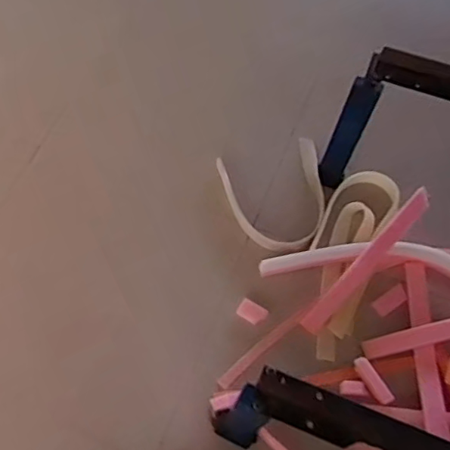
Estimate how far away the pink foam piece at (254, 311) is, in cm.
162.5
